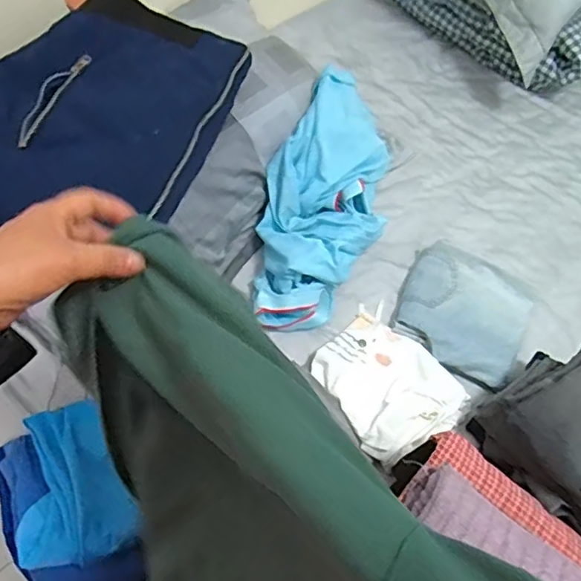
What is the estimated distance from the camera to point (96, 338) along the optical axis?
414 millimetres

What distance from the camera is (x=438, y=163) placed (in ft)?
3.457

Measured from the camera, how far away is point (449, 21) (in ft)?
4.017

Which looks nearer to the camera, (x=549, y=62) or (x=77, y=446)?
(x=77, y=446)

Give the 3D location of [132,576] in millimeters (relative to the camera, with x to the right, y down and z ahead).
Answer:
(-175, 317, 630)

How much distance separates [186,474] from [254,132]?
1.990ft

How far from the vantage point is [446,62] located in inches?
48.18

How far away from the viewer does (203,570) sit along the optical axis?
1.386 feet

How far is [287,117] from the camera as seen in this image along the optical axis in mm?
919

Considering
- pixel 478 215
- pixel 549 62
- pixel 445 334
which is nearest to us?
pixel 445 334

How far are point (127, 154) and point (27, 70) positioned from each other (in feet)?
0.602

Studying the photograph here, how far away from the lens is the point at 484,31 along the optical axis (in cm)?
117.6

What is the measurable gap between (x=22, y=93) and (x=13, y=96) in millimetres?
12

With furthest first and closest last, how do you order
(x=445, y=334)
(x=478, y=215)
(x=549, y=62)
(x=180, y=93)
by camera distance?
(x=549, y=62) → (x=478, y=215) → (x=445, y=334) → (x=180, y=93)

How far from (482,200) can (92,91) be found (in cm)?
67.2

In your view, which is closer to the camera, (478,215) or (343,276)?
(343,276)

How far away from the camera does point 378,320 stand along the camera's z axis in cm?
86.3

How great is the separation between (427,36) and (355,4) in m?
0.178

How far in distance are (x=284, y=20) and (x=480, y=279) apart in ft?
2.303

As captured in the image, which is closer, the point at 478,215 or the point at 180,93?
the point at 180,93

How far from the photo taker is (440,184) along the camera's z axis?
1.027 metres

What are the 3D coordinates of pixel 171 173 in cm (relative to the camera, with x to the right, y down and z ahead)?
(-14.8, -14.5, 70.4)

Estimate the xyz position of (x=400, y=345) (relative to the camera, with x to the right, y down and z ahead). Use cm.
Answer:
(16.1, 8.0, 82.8)
